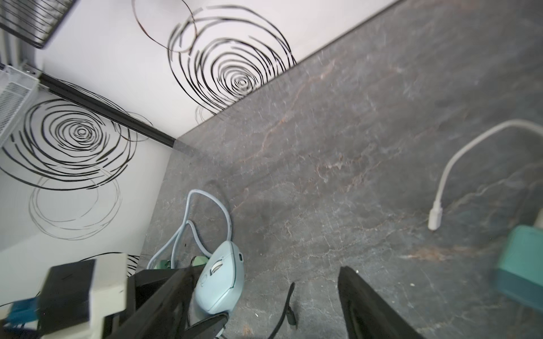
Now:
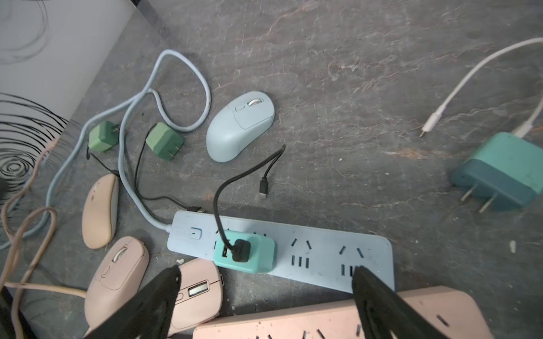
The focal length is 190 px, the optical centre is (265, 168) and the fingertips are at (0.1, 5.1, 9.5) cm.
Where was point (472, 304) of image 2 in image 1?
out of view
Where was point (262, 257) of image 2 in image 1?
out of view
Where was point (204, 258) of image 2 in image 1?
out of view
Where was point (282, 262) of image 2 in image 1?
out of view
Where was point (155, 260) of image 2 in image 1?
out of view
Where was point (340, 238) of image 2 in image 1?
out of view
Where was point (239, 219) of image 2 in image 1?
out of view
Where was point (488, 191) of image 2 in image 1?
out of view
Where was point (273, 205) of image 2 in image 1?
[306, 337]
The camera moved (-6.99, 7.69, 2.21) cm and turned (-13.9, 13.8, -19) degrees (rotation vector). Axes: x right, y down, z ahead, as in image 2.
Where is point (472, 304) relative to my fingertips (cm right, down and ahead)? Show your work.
In image 1: out of view, so can't triangulate
Depth: about 12.8 cm
Right of the camera: about 13.9 cm
Down from the camera: about 8.6 cm
From the fingertips = (right, down, depth) - fingertips = (13.9, 8.6, 12.8) - (0.1, 5.1, 9.5) = (13.8, 3.5, 3.3) cm
Between the fingers? no
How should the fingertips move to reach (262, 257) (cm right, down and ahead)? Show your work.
In image 1: out of view, so can't triangulate
Depth: about 14.4 cm
Right of the camera: about -0.3 cm
Down from the camera: about 6.3 cm
From the fingertips = (right, down, depth) - fingertips = (-0.3, 6.3, 14.4) - (0.1, 5.1, 9.5) = (-0.4, 1.2, 4.9) cm
Between the fingers? no
